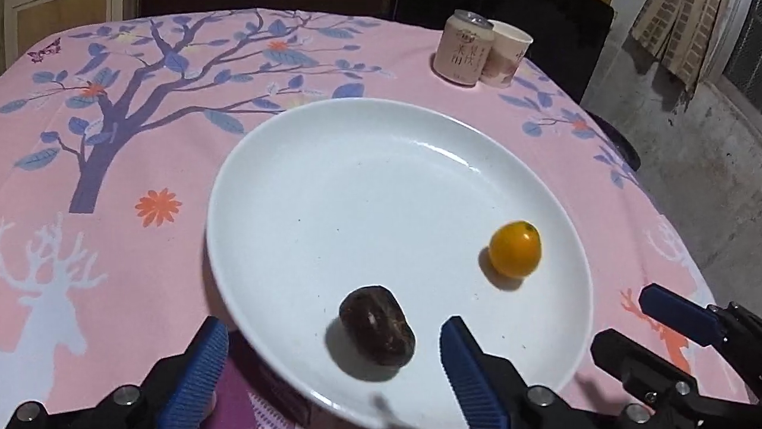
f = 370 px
Which is more close to camera, the white plate at column 398, row 123 or the pink tablecloth at column 40, row 209?
the pink tablecloth
width of the dark fruit at column 377, row 326? No need to be exact. Don't use digits.
one inch
